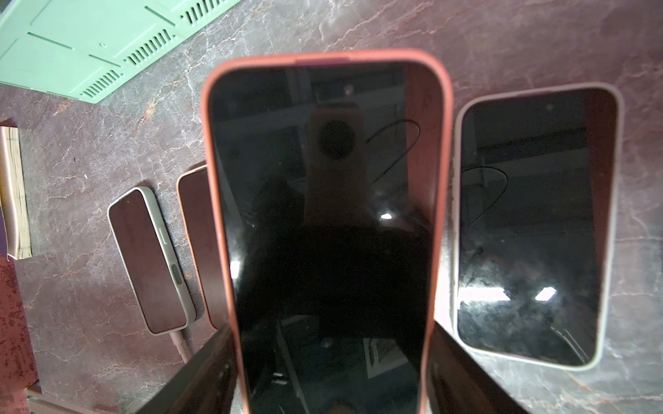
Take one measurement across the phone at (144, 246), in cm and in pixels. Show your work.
Real size ≈ 15.2 cm
Endpoints: (125, 193), (174, 330)
Size in the image = √((174 - 125)² + (330 - 193)²) = 145 px
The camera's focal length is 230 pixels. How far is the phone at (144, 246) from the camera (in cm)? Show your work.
Depth = focal length · real size / size in the image = 230 · 15.2 / 145 = 24.1 cm
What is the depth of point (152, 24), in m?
0.199
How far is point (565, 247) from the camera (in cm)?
13.4
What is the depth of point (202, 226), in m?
0.227
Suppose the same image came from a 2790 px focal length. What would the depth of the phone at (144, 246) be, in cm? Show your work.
Depth = focal length · real size / size in the image = 2790 · 15.2 / 145 = 292.5 cm
